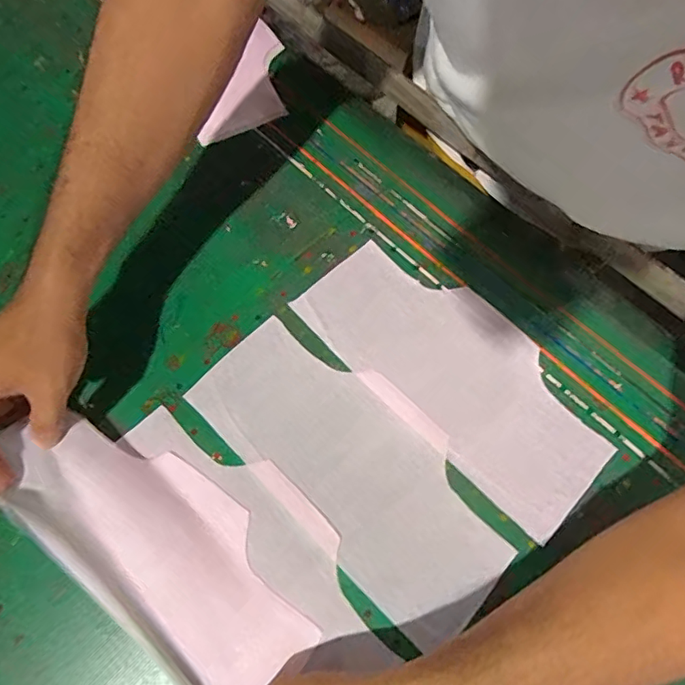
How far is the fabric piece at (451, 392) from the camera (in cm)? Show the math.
Edges: (342, 261), (587, 491)
Actual size ~ 30.9 cm
Size in pixels = sqrt((587 - 342)**2 + (491 - 261)**2) = 336 px
Focal length ~ 520 px
Depth = focal length * actual size / size in pixels = 520 * 30.9 / 336 = 47.8 cm
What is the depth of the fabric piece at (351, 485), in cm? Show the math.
Edges: (239, 345), (478, 608)
Actual size ~ 30.5 cm
Size in pixels = sqrt((478 - 239)**2 + (608 - 345)**2) = 355 px
Depth = focal length * actual size / size in pixels = 520 * 30.5 / 355 = 44.7 cm
